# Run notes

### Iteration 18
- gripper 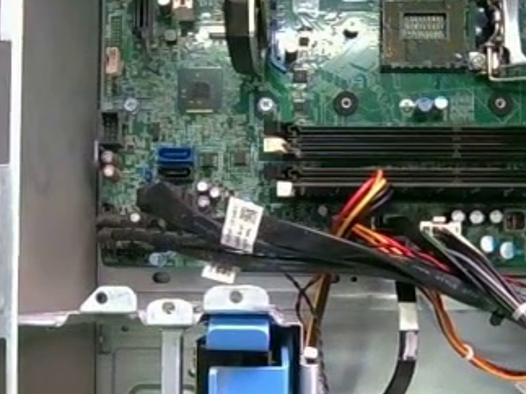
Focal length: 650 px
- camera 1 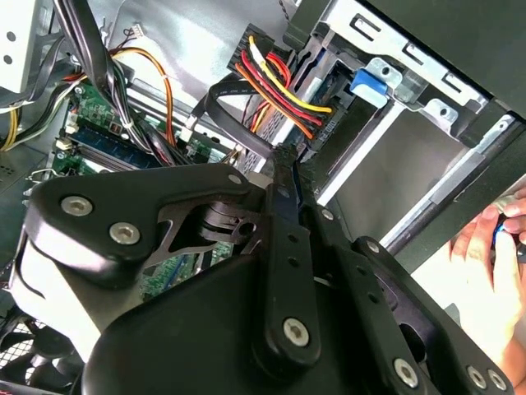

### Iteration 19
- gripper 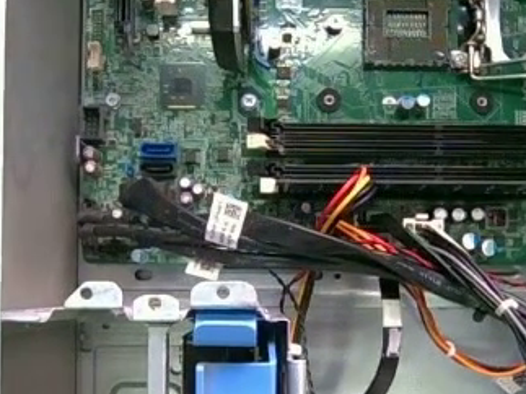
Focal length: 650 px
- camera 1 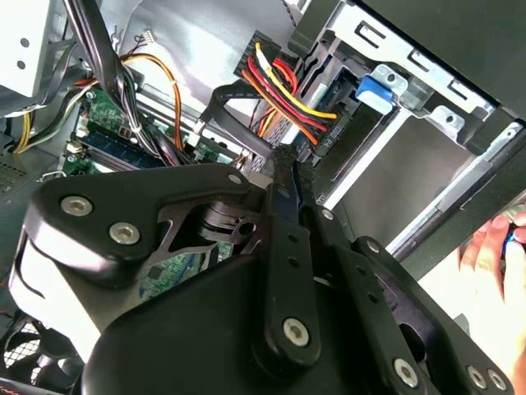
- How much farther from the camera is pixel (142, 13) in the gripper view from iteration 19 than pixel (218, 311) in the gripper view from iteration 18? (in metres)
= 0.155
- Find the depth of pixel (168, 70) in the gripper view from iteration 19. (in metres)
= 0.321
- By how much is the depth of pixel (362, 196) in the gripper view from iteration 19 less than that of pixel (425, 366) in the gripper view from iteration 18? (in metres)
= 0.068
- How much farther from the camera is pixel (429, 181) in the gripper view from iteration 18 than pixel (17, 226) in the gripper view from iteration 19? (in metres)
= 0.075
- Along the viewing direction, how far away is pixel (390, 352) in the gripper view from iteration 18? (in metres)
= 0.319
